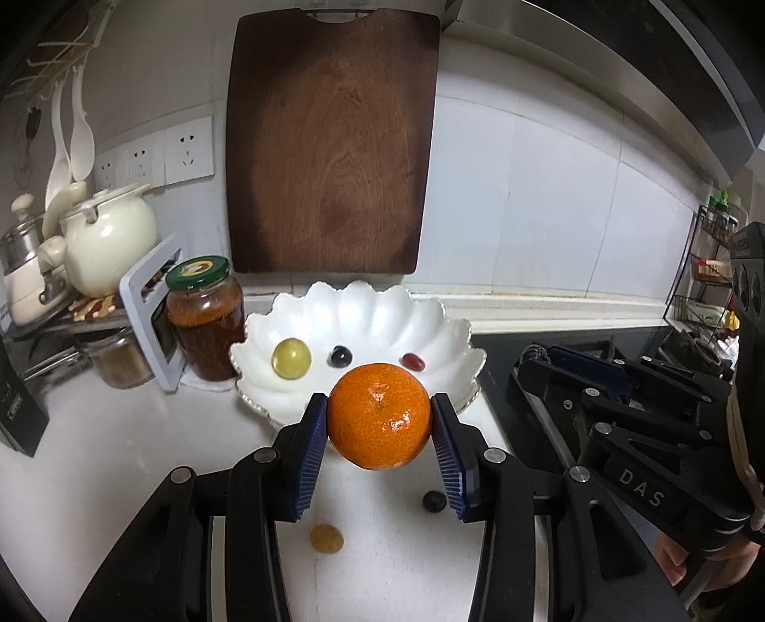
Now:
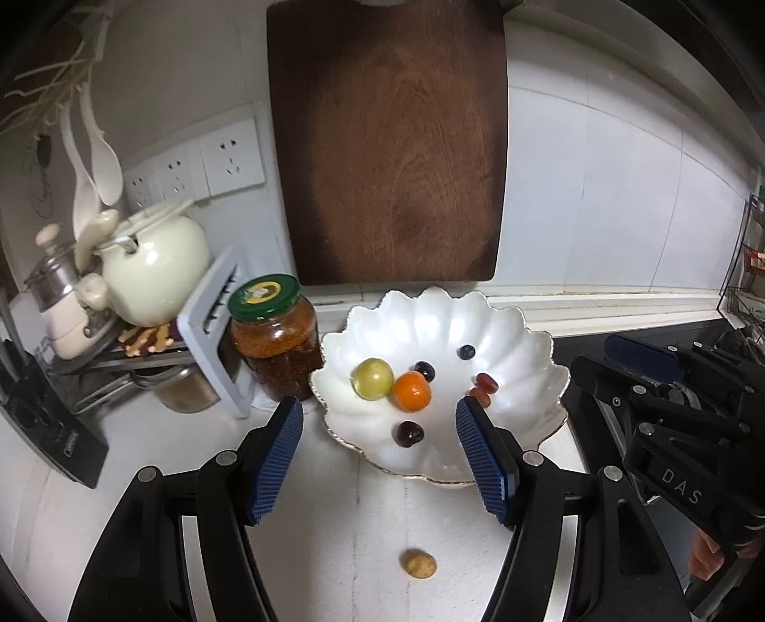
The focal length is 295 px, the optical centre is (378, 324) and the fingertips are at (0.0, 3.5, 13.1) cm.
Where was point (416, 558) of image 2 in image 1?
[321, 530]
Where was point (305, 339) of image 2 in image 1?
[229, 313]
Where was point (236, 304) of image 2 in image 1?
[172, 276]
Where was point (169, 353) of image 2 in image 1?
[110, 317]
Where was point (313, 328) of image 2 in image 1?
[238, 306]
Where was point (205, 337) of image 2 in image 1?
[142, 303]
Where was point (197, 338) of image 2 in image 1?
[135, 302]
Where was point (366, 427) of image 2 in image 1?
[281, 403]
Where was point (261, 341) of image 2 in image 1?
[190, 312]
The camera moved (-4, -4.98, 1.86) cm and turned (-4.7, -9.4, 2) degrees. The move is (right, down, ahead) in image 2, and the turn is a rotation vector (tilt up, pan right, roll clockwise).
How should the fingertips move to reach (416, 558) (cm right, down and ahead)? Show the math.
Match in image 1: (321, 530)
Lens distortion: too large to triangulate
Depth by eye: about 19.2 cm
Right of the camera: about 3.2 cm
Down from the camera: about 20.0 cm
Offset = (right, down, depth) - fingertips = (3.2, 20.0, 19.2) - (0.0, 3.5, 13.1) = (3.2, 16.5, 6.1) cm
Between the fingers? no
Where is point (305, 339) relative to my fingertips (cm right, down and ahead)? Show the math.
Match in image 1: (229, 313)
Lens distortion: small
Corrected for the turn = (229, 313) rotated by (4.7, 9.4, -2) degrees = (284, 294)
Shift in y = 294 - 339 = -45 px
Pixels from centre = 294 - 324 = -30 px
Depth = (focal length * move down - pixels from centre * move ahead) / shift = (295 * (-4.98) - (-30) * 1.86) / (-45) = (-1469.1 - (-55.8)) / (-45) = -1413.3 / (-45) = 31.4 cm
Right of the camera: about -8.0 cm
Down from the camera: about 1.7 cm
Offset = (right, down, depth) - fingertips = (-8.0, 1.7, 31.4) - (0.0, 3.5, 13.1) = (-8.0, -1.8, 18.3) cm
Between the fingers? no
